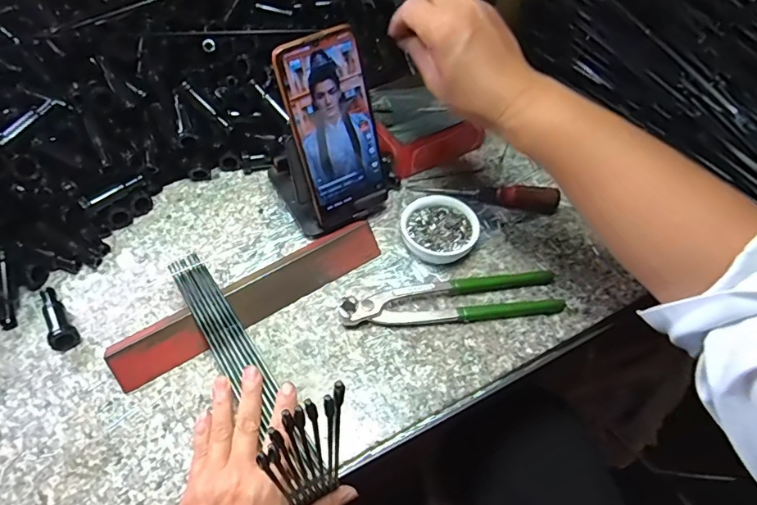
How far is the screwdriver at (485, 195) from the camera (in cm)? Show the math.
Opposite edges: (406, 188), (561, 199)
True size across the view ≈ 16.0 cm
Size in the image = √((561 − 406)² + (199 − 188)²) = 155 px
Focal length ≈ 490 px
Distance = focal length × true size ÷ size in the image = 490 × 16.0 ÷ 155 = 50.6 cm
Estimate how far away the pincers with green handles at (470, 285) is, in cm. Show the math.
Opposite edges: (341, 323), (562, 300)
True size across the view ≈ 20.1 cm
Size in the image = √((562 − 341)² + (323 − 300)²) = 222 px
Distance = focal length × true size ÷ size in the image = 490 × 20.1 ÷ 222 = 44.4 cm
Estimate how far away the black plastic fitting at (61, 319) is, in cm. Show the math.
Opposite edges: (40, 292), (72, 349)
True size across the view ≈ 5.8 cm
Size in the image = √((72 − 40)² + (349 − 292)²) = 65 px
Distance = focal length × true size ÷ size in the image = 490 × 5.8 ÷ 65 = 43.7 cm
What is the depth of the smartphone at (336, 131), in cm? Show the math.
Opposite edges: (298, 38), (339, 228)
True size across the view ≈ 17.4 cm
Size in the image = √((339 − 298)² + (228 − 38)²) = 194 px
Distance = focal length × true size ÷ size in the image = 490 × 17.4 ÷ 194 = 43.9 cm
